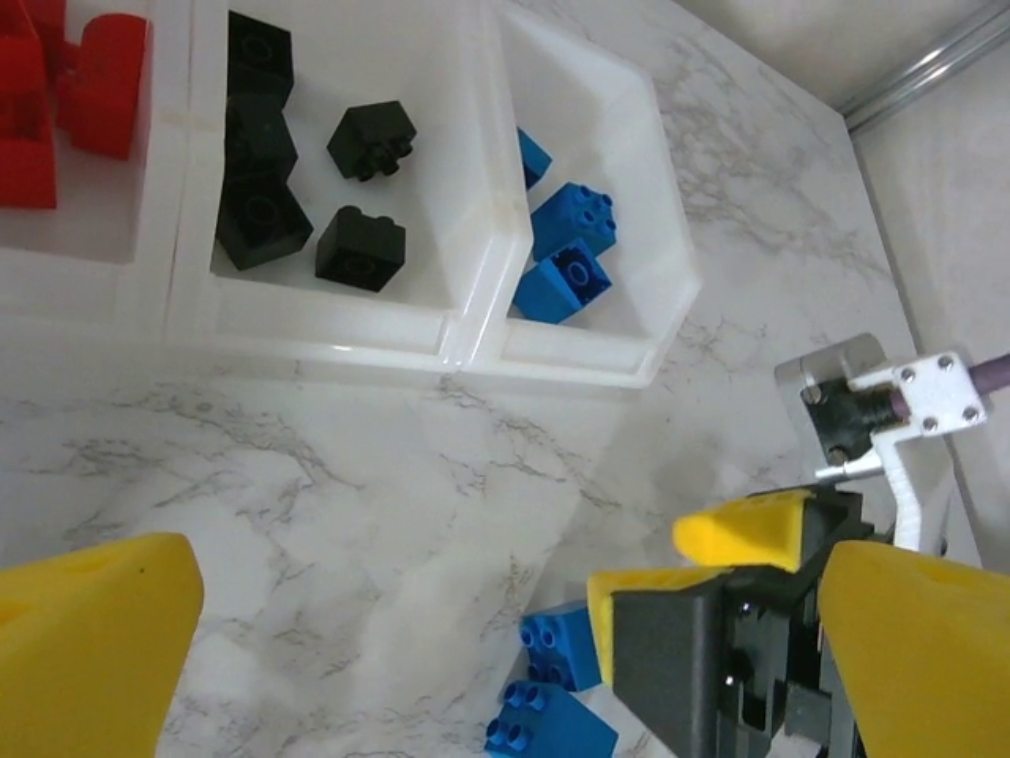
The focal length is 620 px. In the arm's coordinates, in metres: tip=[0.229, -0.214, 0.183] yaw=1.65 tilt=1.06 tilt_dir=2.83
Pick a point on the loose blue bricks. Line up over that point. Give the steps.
Loose blue bricks: at (568, 656)
Where the gripper would land: (243, 611)
Gap right in the picture ≈ 0.127 m
Gap up in the picture ≈ -0.013 m
Picture right, in the arm's axes = (cos(yaw), sin(yaw)) = (cos(1.65), sin(1.65)) = (-0.079, 0.997)
Picture up, in the arm's axes = (-sin(yaw), cos(yaw)) = (-0.997, -0.079)
Move = gap right × picture right + gap up × picture up = 0.127 × (-0.079, 0.997) + (-0.013) × (-0.997, -0.079) = (0.003, 0.128) m
Goal = tip + move = (0.229, -0.214) + (0.003, 0.128) = (0.232, -0.086) m
Length of the move = √(0.003² + 0.128²) = 0.128 m
Already lined up (within 0.02 m)? 0.128 ≥ 0.02, so no
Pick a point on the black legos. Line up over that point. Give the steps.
Black legos: at (269, 218)
Where the gripper would land: (243, 611)
Gap right in the picture ≈ -0.023 m, after correcting for the viewing angle (in raw pixels, the point is right of the landing spot)
Gap up in the picture ≈ 0.151 m
Picture right, in the arm's axes = (cos(yaw), sin(yaw)) = (cos(1.65), sin(1.65)) = (-0.079, 0.997)
Picture up, in the arm's axes = (-sin(yaw), cos(yaw)) = (-0.997, -0.079)
Move = gap right × picture right + gap up × picture up = -0.023 × (-0.079, 0.997) + 0.151 × (-0.997, -0.079) = (-0.149, -0.035) m
Goal = tip + move = (0.229, -0.214) + (-0.149, -0.035) = (0.080, -0.249) m
Length of the move = √((-0.149)² + (-0.035)²) = 0.153 m
Already lined up (within 0.02 m)? 0.153 ≥ 0.02, so no
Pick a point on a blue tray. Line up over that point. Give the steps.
Blue tray: at (655, 300)
Where the gripper would land: (243, 611)
Gap right in the picture ≈ 0.173 m
Gap up in the picture ≈ 0.165 m
Picture right, in the arm's axes = (cos(yaw), sin(yaw)) = (cos(1.65), sin(1.65)) = (-0.079, 0.997)
Picture up, in the arm's axes = (-sin(yaw), cos(yaw)) = (-0.997, -0.079)
Move = gap right × picture right + gap up × picture up = 0.173 × (-0.079, 0.997) + 0.165 × (-0.997, -0.079) = (-0.178, 0.159) m
Goal = tip + move = (0.229, -0.214) + (-0.178, 0.159) = (0.051, -0.055) m
Length of the move = √((-0.178)² + 0.159²) = 0.239 m
Already lined up (within 0.02 m)? 0.239 ≥ 0.02, so no
